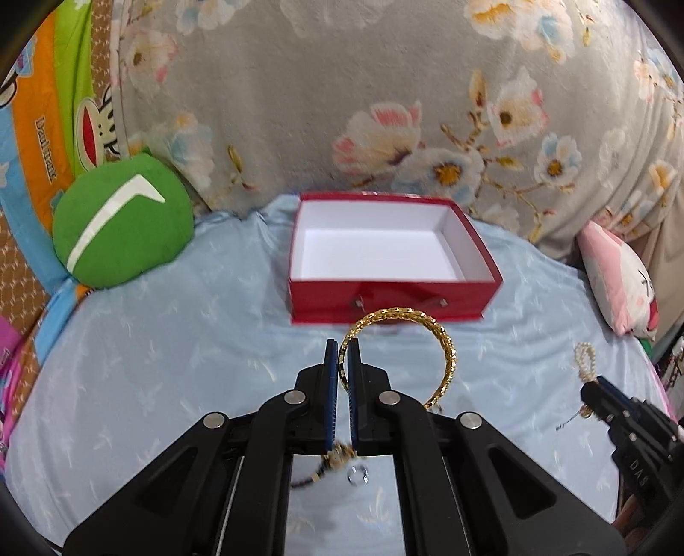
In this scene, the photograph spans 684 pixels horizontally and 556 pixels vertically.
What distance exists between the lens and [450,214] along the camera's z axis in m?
0.528

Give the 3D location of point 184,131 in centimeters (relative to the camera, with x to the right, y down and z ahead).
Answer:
(-33.8, -31.3, 42.5)

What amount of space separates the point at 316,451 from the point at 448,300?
1.167ft

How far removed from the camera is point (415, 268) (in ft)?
1.618

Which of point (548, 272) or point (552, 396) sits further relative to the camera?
point (548, 272)

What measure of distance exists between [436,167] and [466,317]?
33.1 cm

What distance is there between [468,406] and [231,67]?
68.2cm

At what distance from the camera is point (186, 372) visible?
29.6cm

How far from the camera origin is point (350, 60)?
0.350 metres

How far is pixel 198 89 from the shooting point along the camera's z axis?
36.3 cm

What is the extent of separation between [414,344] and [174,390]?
1.134 feet

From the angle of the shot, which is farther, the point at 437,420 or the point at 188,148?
the point at 188,148

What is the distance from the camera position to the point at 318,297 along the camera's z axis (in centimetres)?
35.7

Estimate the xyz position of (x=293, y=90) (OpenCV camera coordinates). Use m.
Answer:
(-0.091, -0.351, 0.396)

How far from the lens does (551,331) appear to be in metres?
0.402

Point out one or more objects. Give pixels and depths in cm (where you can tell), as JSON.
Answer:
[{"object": "green cushion", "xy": [124, 220], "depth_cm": 38.9}, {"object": "pink pillow", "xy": [615, 282]}, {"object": "open red box", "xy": [393, 297], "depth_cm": 36.3}, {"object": "gold chain bangle", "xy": [444, 342]}, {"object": "silver ring", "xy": [357, 475]}]

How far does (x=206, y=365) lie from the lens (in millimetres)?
310

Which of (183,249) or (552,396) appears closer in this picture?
(552,396)
